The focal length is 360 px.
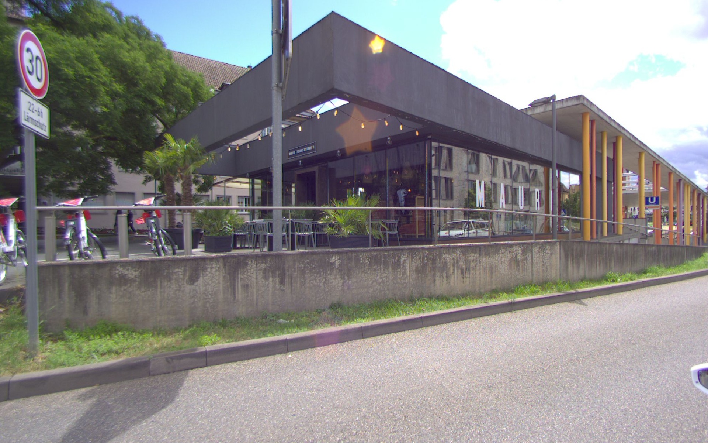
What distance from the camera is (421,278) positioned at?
665cm

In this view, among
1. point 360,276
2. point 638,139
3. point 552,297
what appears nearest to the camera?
point 360,276

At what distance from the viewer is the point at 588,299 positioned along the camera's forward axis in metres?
6.93

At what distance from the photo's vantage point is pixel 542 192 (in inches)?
699

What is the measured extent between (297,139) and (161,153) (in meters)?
4.92

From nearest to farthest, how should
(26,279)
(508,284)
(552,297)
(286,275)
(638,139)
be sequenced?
(26,279)
(286,275)
(552,297)
(508,284)
(638,139)

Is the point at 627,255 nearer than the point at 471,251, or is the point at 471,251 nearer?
the point at 471,251

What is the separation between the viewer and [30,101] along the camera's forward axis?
355cm

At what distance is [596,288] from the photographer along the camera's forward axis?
7775 millimetres

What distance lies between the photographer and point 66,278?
4.20 m

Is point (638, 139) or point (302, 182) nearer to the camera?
point (302, 182)

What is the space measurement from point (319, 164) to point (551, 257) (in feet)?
27.5

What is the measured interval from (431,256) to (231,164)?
14.2 meters

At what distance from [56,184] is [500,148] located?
55.4ft

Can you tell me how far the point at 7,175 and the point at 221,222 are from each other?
25.3 metres

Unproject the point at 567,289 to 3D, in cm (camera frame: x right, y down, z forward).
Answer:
(413, 122, 713)

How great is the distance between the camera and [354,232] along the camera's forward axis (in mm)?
8429

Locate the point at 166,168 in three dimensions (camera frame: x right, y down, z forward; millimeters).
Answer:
(-6473, -1814, 12352)

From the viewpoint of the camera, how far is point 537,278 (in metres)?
8.16

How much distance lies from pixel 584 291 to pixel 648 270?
4.58 metres

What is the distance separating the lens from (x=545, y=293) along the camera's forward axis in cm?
671

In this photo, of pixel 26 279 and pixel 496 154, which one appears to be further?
pixel 496 154

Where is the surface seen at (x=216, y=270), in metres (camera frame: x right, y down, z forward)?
(-1.92, 0.61, 4.98)
